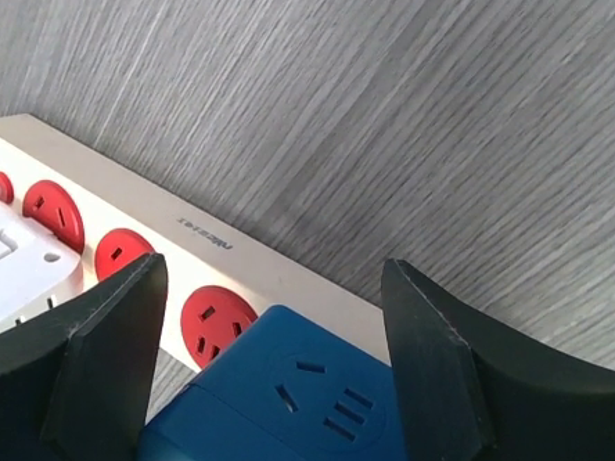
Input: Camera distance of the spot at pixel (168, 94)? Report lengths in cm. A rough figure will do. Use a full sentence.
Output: In this image, the depth of the spot at pixel (168, 94) is roughly 21 centimetres.
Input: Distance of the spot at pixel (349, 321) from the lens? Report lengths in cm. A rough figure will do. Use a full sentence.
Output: From the lens, the spot at pixel (349, 321) is about 18 centimetres away.
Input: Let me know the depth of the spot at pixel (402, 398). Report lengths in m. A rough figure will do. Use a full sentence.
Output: In camera coordinates, the spot at pixel (402, 398) has a depth of 0.13 metres.
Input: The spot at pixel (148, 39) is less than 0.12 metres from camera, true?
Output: No.
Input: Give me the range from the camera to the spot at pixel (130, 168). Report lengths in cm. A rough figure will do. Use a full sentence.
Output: From the viewpoint of this photo, the spot at pixel (130, 168) is 23 centimetres away.
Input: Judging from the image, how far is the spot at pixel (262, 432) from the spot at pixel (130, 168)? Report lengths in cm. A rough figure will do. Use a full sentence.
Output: The segment joining the spot at pixel (262, 432) and the spot at pixel (130, 168) has a length of 15 centimetres.
